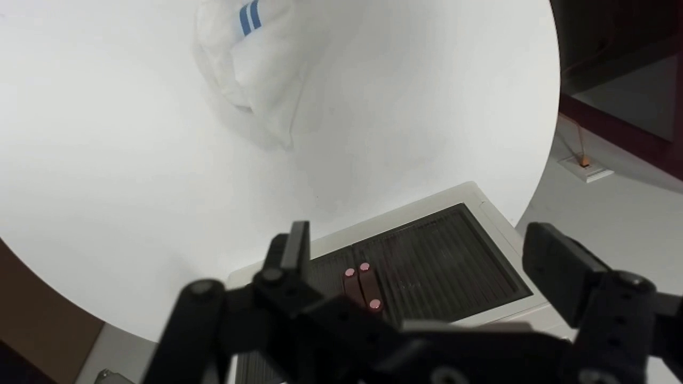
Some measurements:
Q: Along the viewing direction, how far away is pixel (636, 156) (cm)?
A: Around 96.7 cm.
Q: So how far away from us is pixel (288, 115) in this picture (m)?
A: Somewhere near 0.585 m.
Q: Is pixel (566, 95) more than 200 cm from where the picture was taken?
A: no
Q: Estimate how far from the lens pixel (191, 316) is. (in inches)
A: 3.8 in.
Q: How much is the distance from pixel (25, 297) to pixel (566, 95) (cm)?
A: 178.0 cm
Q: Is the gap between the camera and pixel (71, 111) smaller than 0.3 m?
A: no
